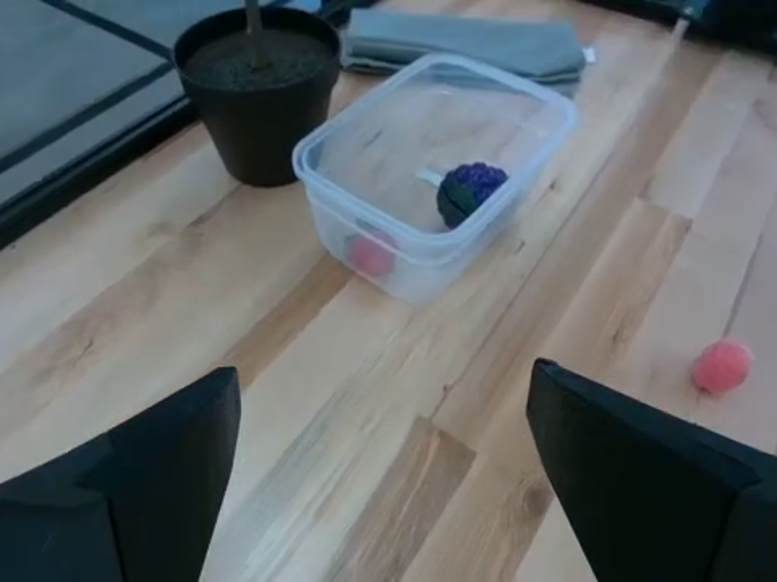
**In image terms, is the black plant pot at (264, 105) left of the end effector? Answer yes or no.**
yes

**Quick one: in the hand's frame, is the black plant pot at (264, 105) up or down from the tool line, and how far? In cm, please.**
5.6 up

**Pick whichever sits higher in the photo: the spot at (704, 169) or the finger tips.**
the spot at (704, 169)

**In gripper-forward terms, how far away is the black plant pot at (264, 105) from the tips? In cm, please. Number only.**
27.3

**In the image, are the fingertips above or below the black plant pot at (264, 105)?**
below

